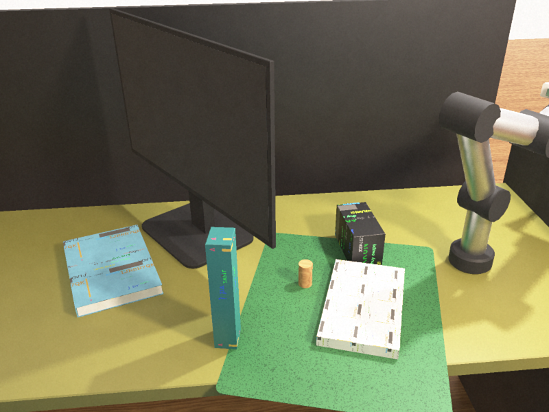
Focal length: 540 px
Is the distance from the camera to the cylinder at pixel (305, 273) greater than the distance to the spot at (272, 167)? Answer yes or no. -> Yes
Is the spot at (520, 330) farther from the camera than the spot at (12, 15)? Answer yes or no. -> No
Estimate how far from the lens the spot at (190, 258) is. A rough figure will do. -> 1084 mm
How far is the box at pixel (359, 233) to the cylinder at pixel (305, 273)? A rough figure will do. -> 133 mm
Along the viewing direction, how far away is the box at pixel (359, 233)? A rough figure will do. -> 1032 mm
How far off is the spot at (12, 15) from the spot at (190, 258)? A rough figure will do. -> 690 mm
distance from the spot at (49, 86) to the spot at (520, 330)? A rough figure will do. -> 1148 mm
